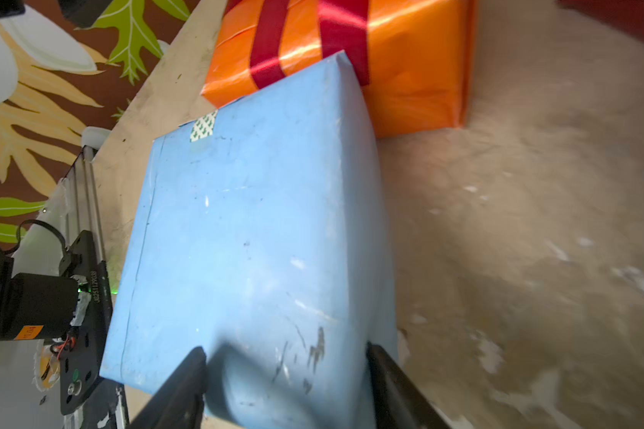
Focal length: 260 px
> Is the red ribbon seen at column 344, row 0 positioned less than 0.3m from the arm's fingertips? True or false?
true
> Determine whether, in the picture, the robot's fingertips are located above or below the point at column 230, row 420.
above
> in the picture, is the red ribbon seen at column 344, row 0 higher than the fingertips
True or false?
true
